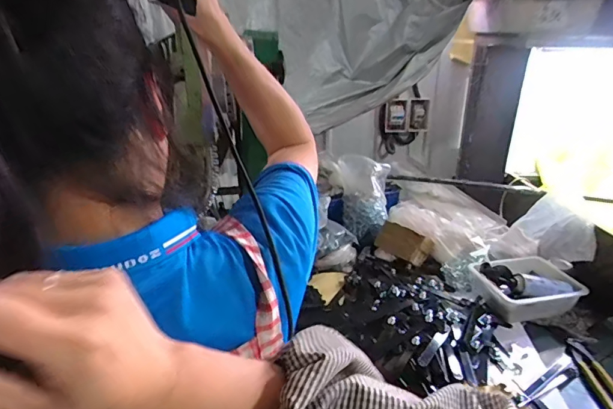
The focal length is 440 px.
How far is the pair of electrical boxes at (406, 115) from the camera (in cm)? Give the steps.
Endpoints: (383, 110), (429, 110)
Physical span ≈ 20.0 cm
Span in pixels = 429 − 383 = 46 px
Depth = focal length × physical span ÷ span in pixels = 440 × 20.0 ÷ 46 = 191.3 cm
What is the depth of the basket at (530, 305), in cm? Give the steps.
Endpoints: (468, 268), (588, 292)
Physical span ≈ 32.8 cm
Span in pixels = √((588 − 468)² + (292 − 268)²) = 122 px
Depth = focal length × physical span ÷ span in pixels = 440 × 32.8 ÷ 122 = 118.3 cm
